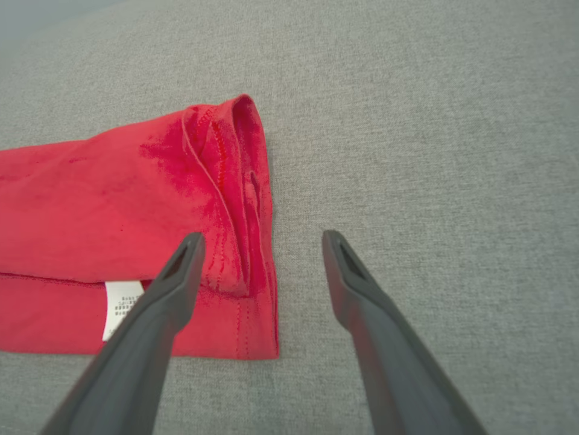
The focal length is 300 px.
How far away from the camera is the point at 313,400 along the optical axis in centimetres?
12.7

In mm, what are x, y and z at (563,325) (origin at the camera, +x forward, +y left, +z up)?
(125, -106, -42)

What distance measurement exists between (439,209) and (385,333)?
0.10 m

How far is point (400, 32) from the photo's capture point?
20.4cm

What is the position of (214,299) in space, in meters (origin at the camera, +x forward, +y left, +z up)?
(0.142, 0.037, -0.041)

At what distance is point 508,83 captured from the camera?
0.17 m

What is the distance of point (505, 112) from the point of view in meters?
0.17

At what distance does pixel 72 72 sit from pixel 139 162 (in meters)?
0.20

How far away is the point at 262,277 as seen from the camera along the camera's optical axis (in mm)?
139

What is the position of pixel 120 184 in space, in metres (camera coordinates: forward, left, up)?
(0.150, 0.092, 0.018)

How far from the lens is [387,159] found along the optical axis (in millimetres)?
161

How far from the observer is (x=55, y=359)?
0.487ft

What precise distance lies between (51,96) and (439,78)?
0.30 metres

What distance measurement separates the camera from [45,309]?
149 mm

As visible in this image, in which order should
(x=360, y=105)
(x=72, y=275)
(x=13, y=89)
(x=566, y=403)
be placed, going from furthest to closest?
(x=13, y=89) > (x=360, y=105) > (x=72, y=275) > (x=566, y=403)

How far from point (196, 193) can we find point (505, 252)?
5.53 inches

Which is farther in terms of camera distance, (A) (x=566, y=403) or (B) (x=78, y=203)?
(B) (x=78, y=203)

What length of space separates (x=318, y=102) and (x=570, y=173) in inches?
5.00

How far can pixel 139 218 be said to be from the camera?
5.93 inches

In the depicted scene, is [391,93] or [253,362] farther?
[391,93]

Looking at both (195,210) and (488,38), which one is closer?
(195,210)

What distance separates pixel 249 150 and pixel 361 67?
3.78 inches

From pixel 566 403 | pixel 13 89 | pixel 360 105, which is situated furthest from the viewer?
pixel 13 89
